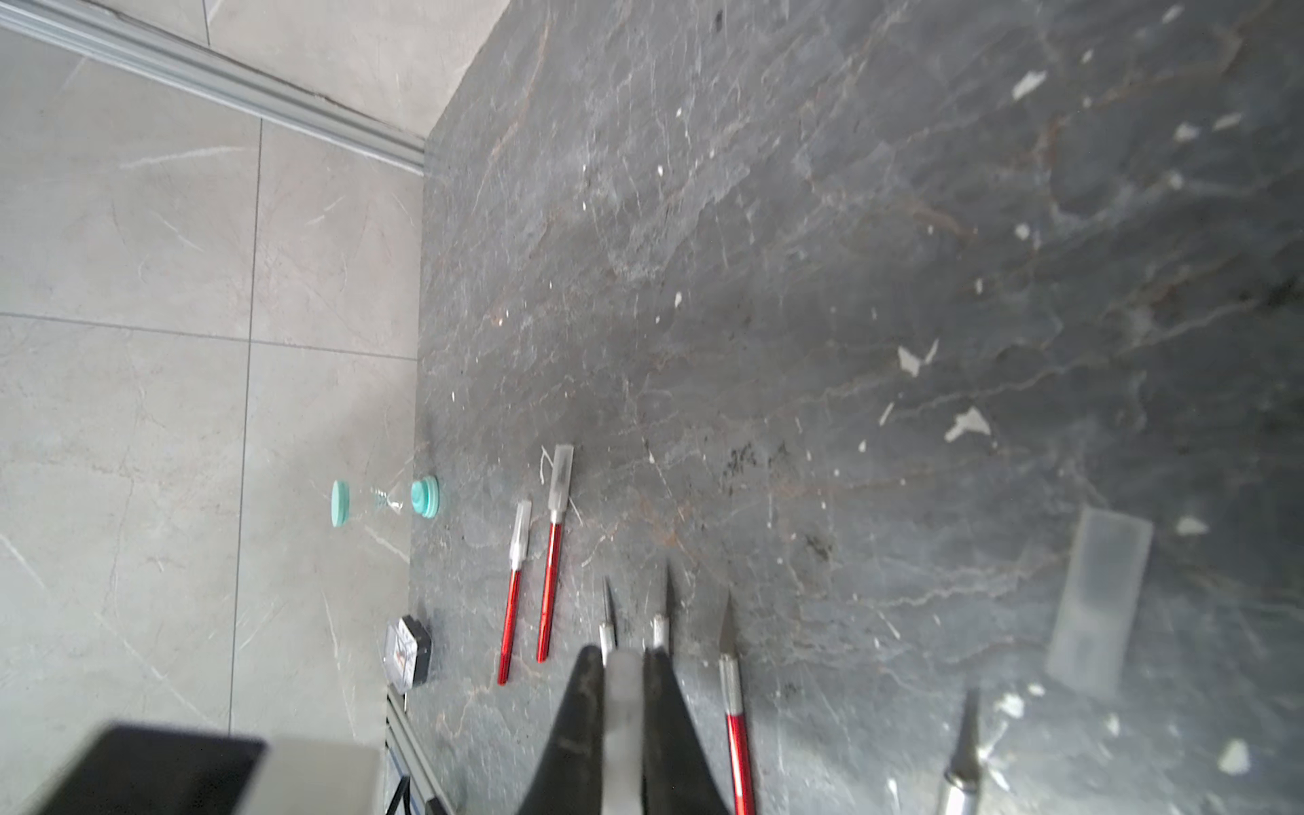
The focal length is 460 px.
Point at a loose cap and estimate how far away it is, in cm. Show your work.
Position in the image: (1097, 600)
Endpoints: (1078, 692), (1119, 513)
Size in the image = sqrt((1119 - 1078)^2 + (692 - 513)^2) = 184 px
Physical size: about 4.4 cm
Depth = focal length * physical size / size in the image = 460 * 4.4 / 184 = 11.0 cm
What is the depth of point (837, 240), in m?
0.17
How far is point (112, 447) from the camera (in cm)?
48.4
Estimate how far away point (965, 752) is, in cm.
13.3
